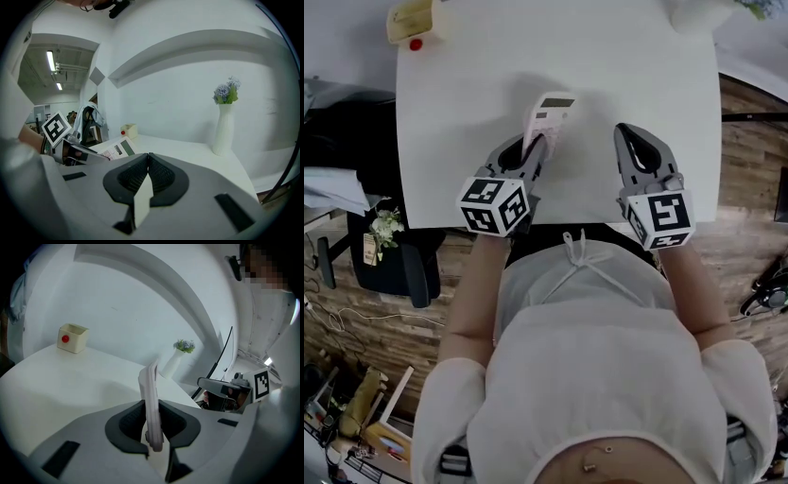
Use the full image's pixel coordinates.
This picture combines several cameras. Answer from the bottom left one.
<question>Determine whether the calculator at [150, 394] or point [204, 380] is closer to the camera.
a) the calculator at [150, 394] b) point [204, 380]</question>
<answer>a</answer>
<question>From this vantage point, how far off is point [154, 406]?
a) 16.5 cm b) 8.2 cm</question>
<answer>b</answer>
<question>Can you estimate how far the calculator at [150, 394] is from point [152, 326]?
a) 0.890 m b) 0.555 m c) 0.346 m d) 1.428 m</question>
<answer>b</answer>
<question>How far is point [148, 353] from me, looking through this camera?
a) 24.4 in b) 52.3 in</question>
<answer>a</answer>
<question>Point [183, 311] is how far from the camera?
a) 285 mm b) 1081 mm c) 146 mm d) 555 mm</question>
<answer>d</answer>
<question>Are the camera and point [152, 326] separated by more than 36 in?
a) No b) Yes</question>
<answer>a</answer>
